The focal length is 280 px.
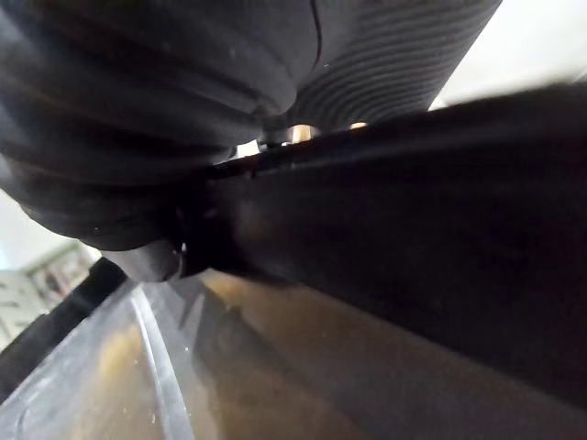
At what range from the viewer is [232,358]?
0.242 feet

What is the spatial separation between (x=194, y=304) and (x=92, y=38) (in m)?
0.07

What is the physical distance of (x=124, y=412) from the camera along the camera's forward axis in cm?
8.6

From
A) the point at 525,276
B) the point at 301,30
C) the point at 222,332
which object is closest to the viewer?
the point at 525,276

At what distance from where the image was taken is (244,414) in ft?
0.22

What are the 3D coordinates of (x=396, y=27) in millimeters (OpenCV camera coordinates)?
(25, -46, 62)

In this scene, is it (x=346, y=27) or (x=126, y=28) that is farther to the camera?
(x=346, y=27)

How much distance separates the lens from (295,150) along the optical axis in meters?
0.05

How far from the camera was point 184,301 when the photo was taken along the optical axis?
91 millimetres

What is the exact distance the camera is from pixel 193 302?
90 millimetres

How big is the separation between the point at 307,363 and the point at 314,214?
2.8 cm

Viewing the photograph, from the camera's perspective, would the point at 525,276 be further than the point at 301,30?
No

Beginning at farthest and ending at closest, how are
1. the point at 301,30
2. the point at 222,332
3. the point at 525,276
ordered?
1. the point at 222,332
2. the point at 301,30
3. the point at 525,276

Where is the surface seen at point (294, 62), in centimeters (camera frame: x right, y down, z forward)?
(0.2, -3.8, 6.3)

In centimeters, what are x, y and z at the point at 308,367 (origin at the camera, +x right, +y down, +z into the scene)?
(0.4, 2.5, 5.1)

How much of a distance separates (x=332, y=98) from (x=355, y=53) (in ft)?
0.04

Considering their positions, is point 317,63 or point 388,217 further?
point 317,63

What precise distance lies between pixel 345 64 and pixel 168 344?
0.297ft

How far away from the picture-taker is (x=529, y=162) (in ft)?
0.09

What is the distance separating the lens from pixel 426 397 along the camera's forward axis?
4.1 cm

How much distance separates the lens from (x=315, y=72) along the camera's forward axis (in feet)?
0.22

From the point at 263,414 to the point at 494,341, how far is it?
1.89 inches
